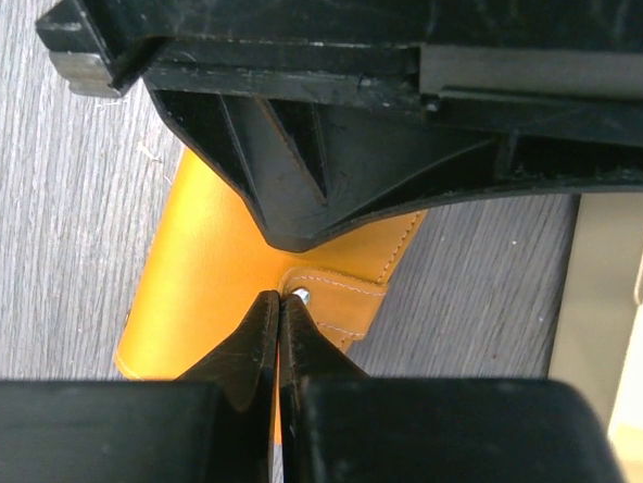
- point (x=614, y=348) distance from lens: 14 cm
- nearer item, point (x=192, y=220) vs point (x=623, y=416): point (x=192, y=220)
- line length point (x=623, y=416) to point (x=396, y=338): 9 cm
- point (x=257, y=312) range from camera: 12 cm
